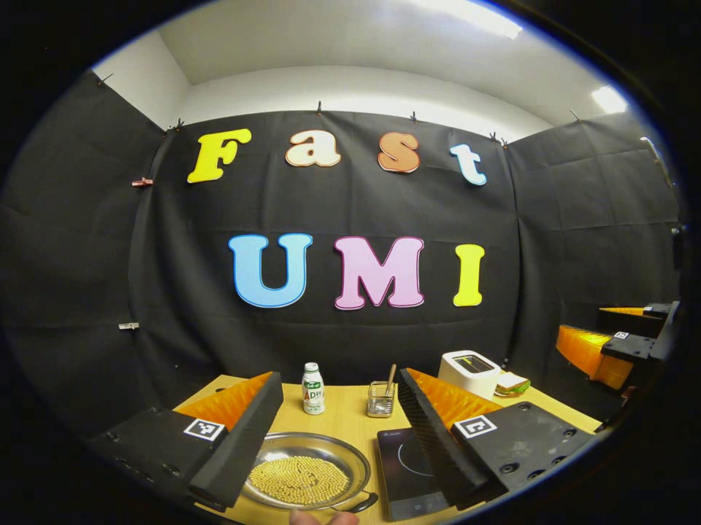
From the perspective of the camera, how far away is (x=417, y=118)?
3.334ft

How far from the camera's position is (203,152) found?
0.873 meters

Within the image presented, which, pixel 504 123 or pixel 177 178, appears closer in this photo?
pixel 177 178

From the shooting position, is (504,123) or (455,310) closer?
(455,310)

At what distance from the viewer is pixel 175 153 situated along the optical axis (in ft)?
2.809

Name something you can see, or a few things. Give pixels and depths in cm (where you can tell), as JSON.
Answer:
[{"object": "white toaster", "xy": [469, 372], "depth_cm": 52.5}, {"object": "sandwich", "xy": [512, 384], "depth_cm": 49.5}, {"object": "light wooden table", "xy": [345, 415], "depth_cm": 55.9}, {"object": "shallow round metal pot", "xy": [307, 470]}, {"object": "green label", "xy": [312, 389], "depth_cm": 56.0}, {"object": "person", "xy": [344, 520]}]

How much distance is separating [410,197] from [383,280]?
1.361 feet

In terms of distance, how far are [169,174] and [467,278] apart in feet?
5.069

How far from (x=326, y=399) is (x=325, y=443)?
252mm

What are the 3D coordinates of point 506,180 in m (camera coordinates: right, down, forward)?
(0.864, -0.514, 1.003)

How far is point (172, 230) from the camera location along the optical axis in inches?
32.24

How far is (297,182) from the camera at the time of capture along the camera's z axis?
0.903 meters

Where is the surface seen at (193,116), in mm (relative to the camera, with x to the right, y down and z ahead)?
(-948, -1051, 921)

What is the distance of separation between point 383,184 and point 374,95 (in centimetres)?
71.6

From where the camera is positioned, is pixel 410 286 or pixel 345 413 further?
pixel 410 286

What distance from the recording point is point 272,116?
3.001 ft

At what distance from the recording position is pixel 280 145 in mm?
909

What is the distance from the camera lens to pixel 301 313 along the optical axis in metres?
0.870
